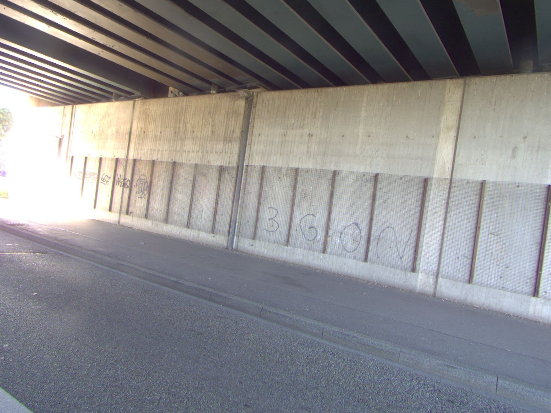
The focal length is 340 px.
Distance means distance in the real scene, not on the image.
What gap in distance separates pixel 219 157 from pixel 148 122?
372 cm

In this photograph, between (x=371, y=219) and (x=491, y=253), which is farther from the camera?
(x=371, y=219)

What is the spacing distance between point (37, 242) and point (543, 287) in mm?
11116

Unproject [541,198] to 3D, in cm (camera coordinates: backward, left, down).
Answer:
(-629, -492, -14)

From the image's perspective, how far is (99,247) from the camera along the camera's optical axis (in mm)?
8137

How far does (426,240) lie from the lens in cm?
727

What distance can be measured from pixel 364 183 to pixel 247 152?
3623 millimetres

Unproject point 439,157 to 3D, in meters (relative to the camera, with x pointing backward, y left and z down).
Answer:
(-7.27, -3.51, -1.00)

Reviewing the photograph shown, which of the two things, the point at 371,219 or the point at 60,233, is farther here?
the point at 60,233

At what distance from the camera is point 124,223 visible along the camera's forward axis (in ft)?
41.4

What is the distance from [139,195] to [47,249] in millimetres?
4489

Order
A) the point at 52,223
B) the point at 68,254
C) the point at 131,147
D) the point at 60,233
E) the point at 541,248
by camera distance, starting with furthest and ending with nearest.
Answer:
the point at 131,147 > the point at 52,223 > the point at 60,233 > the point at 68,254 > the point at 541,248

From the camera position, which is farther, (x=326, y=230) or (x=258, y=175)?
(x=258, y=175)

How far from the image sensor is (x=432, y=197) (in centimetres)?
729

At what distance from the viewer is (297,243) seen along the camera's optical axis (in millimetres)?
8824

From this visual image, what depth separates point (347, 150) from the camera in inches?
328

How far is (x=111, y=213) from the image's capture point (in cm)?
1308

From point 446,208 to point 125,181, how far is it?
1090cm

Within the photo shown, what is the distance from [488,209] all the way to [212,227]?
7.09m

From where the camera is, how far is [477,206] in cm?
683

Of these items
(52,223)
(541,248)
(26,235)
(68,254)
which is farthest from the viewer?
(52,223)

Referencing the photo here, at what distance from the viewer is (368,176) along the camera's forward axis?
798cm

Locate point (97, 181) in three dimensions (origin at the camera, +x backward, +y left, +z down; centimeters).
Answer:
(-1359, 710, -97)
